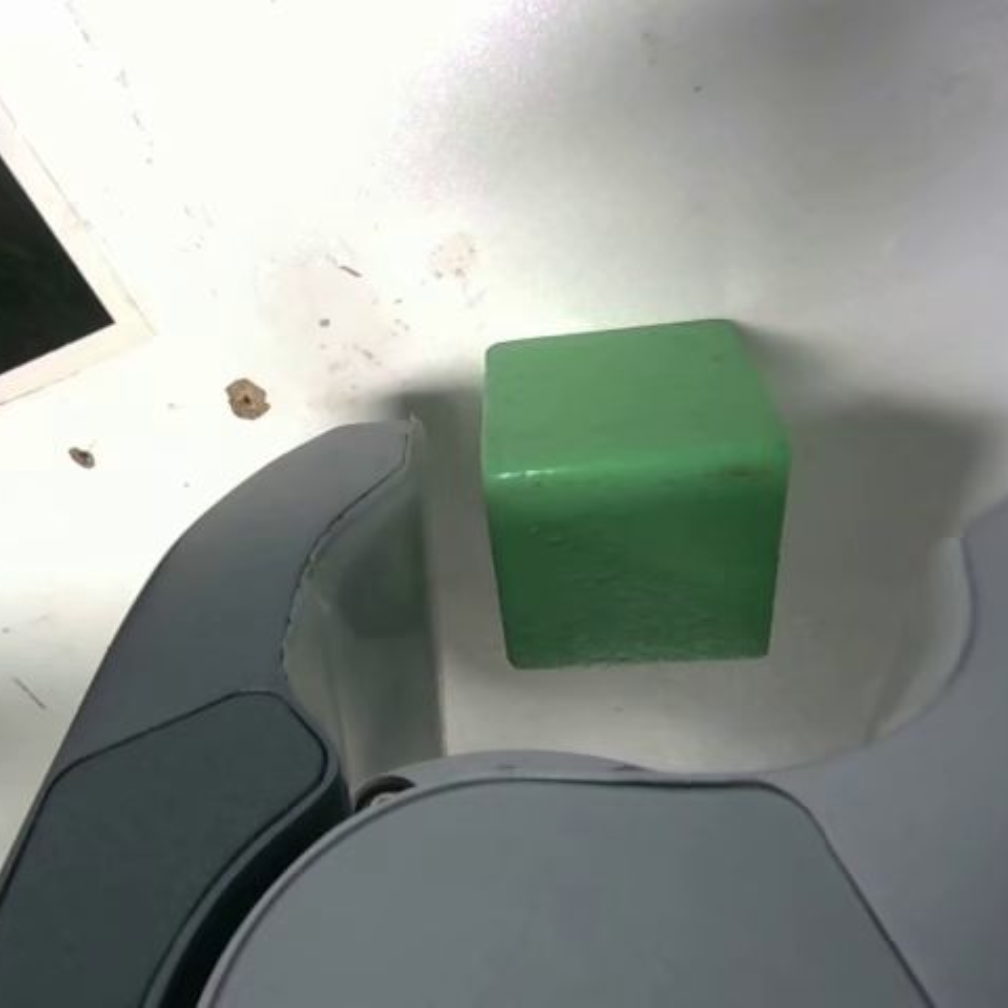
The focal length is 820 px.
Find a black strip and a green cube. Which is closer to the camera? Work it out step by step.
Black strip: at (24, 303), depth ≈ 14.5 cm
Green cube: at (635, 442), depth ≈ 10.8 cm
Compare the depths: 10.8 < 14.5
Answer: green cube
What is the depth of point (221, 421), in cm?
15.7
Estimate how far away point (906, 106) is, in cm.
11.5
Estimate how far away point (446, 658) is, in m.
0.190
